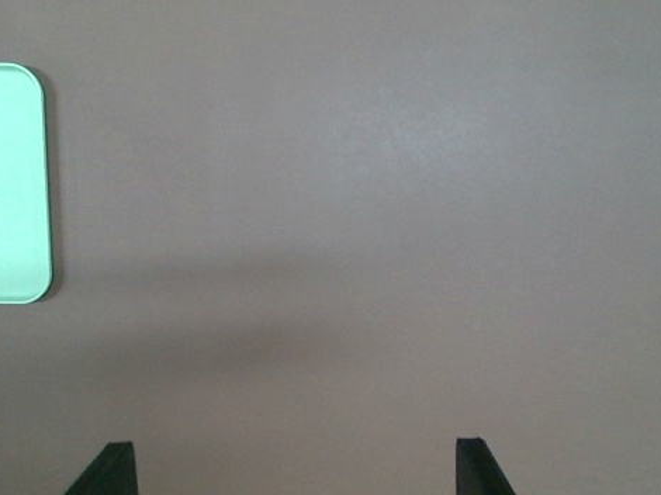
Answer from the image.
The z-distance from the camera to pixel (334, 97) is 59.9 cm.
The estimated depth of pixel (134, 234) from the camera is 61.7 cm.
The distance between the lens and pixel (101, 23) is 59.1 cm.
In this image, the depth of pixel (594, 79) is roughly 59.4 cm.
